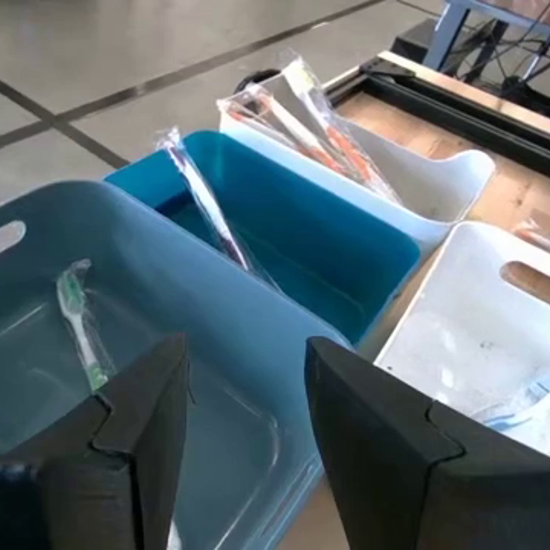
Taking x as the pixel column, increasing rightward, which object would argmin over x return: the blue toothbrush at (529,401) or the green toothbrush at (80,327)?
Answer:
The green toothbrush
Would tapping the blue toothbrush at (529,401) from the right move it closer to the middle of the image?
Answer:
Yes
